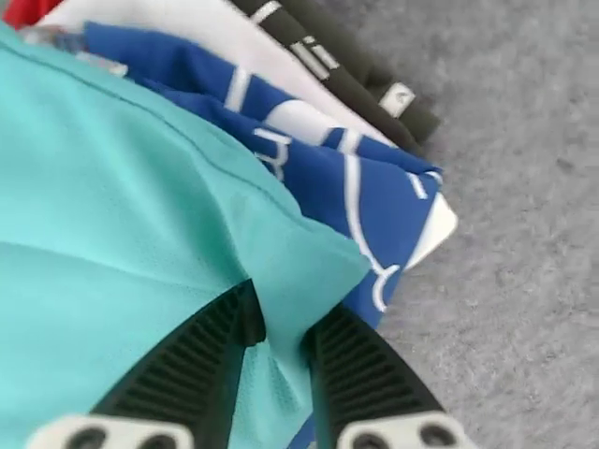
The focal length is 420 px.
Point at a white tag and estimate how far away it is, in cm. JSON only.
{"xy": [398, 97], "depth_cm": 18.8}
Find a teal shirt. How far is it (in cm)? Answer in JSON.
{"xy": [90, 299], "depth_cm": 14.7}
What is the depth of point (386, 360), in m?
0.096
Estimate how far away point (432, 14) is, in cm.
19.7
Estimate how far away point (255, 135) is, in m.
0.157
